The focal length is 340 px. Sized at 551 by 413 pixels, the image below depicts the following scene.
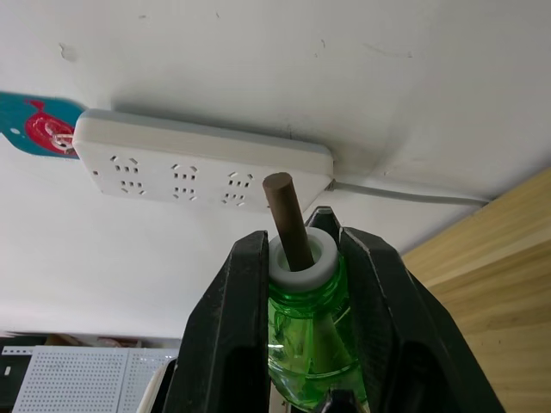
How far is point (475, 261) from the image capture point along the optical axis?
32.9 cm

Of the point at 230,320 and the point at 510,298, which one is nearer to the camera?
the point at 230,320

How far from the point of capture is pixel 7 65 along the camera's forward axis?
0.219 metres

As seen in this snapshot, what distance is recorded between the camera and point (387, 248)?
7.8cm

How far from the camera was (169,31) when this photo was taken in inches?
7.65

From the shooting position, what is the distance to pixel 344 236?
9.2cm

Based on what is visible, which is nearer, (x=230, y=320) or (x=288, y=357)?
(x=230, y=320)

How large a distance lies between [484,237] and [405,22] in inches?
9.15

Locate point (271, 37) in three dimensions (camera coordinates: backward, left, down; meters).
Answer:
(-0.195, 0.003, -0.099)

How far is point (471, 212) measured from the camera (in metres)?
0.361

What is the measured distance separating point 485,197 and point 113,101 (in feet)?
1.145

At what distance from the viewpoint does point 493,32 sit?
186 millimetres

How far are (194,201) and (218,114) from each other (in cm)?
8.2

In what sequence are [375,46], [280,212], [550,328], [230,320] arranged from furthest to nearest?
[550,328]
[375,46]
[280,212]
[230,320]

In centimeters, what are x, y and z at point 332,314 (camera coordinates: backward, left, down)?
(-9.0, -1.5, 2.9)

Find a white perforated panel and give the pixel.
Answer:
(78,379)

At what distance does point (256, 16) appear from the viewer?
18.4 cm

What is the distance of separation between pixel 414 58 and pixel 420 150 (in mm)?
94
